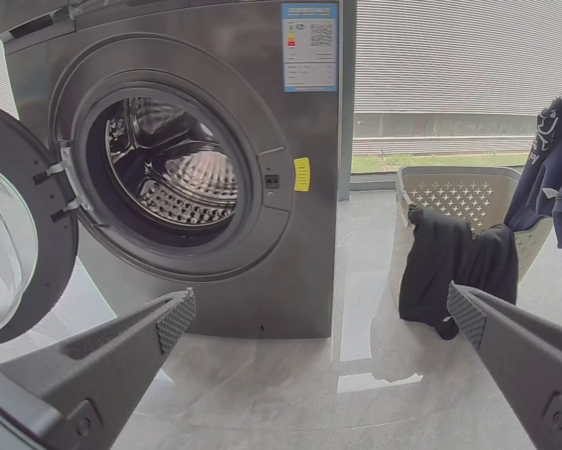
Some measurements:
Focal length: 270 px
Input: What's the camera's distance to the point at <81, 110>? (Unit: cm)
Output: 36.3
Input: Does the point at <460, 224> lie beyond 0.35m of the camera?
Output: yes
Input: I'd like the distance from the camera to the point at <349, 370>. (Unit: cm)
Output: 61.9
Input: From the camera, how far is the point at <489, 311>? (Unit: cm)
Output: 7.1
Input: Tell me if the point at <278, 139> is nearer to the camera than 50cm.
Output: yes
